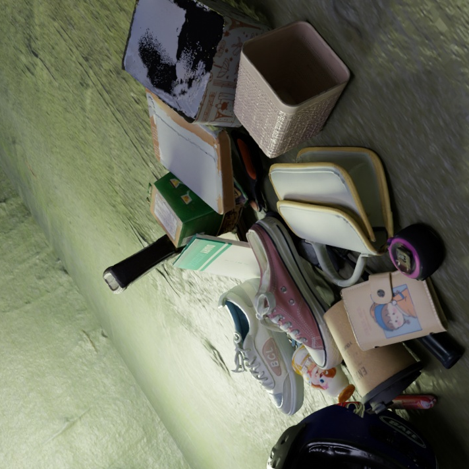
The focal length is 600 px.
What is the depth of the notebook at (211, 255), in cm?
95.7
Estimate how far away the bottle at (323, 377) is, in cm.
95.5
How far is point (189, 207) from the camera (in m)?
0.867
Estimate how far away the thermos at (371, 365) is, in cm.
78.4
